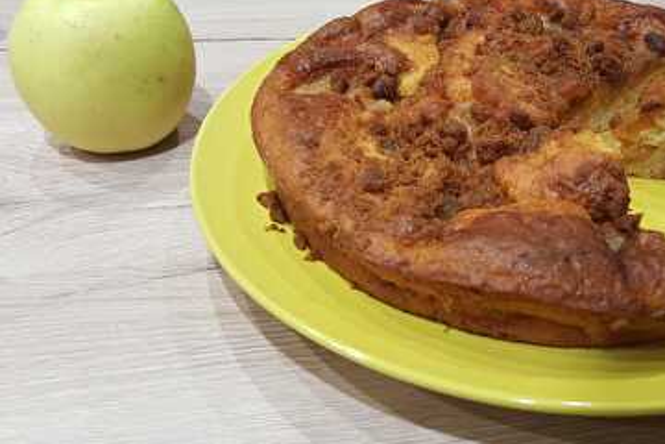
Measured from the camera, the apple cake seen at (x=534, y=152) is 20.1 in away.
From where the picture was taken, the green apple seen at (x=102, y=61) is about 20.9 in away.
